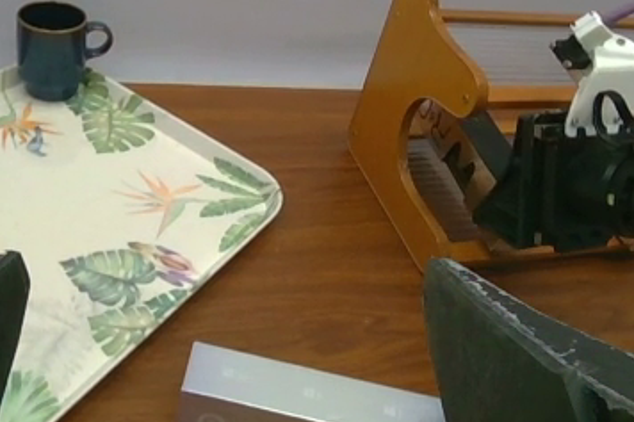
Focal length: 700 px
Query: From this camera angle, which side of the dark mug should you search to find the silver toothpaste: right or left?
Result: right
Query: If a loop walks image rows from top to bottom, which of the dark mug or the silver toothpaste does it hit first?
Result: the dark mug
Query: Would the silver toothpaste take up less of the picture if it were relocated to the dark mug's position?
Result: yes
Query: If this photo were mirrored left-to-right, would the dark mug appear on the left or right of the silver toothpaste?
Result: right
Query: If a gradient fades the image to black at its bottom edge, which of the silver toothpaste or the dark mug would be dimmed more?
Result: the silver toothpaste
